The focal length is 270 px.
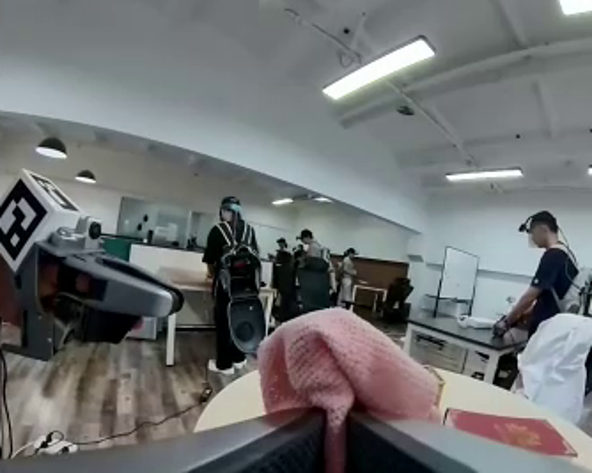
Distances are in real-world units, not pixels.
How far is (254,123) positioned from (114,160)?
2.670m

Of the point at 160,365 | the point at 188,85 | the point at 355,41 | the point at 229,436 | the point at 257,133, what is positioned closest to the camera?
the point at 229,436

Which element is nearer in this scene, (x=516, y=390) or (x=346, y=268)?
(x=516, y=390)

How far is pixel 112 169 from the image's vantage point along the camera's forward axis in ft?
14.207

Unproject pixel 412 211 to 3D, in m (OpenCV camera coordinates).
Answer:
(2.347, -0.558, 5.175)

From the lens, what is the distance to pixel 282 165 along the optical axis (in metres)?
3.851

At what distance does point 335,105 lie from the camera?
13.543 ft

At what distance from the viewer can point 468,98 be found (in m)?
2.906

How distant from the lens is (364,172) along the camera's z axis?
14.944 ft

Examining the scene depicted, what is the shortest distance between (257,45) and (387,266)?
4769 mm

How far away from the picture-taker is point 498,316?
152.65 inches

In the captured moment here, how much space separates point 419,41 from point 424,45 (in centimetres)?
4.8

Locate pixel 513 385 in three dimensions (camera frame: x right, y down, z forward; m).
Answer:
(1.022, 0.690, 0.889)

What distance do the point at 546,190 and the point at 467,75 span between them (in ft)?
9.060

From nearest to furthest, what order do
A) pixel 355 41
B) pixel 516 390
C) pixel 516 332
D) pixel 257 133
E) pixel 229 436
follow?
pixel 229 436, pixel 516 390, pixel 516 332, pixel 355 41, pixel 257 133

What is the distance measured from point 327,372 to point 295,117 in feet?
13.712

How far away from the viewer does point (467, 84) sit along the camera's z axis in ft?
8.301

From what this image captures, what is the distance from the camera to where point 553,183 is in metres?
3.196

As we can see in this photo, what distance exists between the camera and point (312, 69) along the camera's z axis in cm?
344.6

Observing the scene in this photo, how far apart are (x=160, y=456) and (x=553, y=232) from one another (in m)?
2.245

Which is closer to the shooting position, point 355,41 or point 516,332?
point 516,332

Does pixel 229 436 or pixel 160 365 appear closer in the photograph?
pixel 229 436

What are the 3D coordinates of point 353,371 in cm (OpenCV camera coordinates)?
(2.1, 5.2, 9.3)
